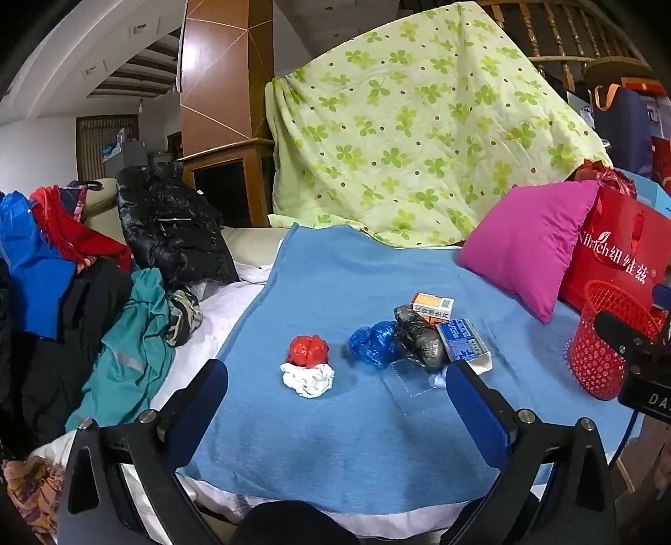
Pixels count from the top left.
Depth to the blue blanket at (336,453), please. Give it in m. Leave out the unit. 0.278
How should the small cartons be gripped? Gently by the sides, without crushing them.
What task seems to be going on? The grippers seem to be about to pick up or tidy the small items on the blanket.
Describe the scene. A blue blanket is spread over a bed or sofa in a home, with crumpled bags, a white wad and small cartons on it. Clothes are piled on the left, and a pink pillow, a red bag and a red basket are on the right. A green leaf-patterned cloth hangs at the back, and two black gripper arms reach in from the front.
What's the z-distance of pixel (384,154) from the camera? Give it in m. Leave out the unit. 1.019
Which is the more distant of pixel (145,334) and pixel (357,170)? pixel (357,170)
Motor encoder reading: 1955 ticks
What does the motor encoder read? 1955 ticks
